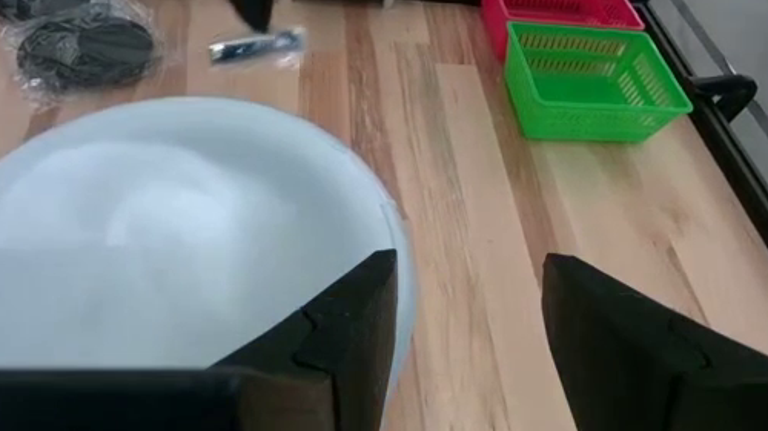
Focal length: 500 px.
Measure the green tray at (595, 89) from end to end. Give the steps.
Physical span: about 16.4 cm
Edge pixels: (505, 78), (684, 92)
Span in pixels = sqrt((684 - 505)^2 + (92 - 78)^2) = 180 px
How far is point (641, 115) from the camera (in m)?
0.439
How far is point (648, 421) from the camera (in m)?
0.065
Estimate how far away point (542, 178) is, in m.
0.434
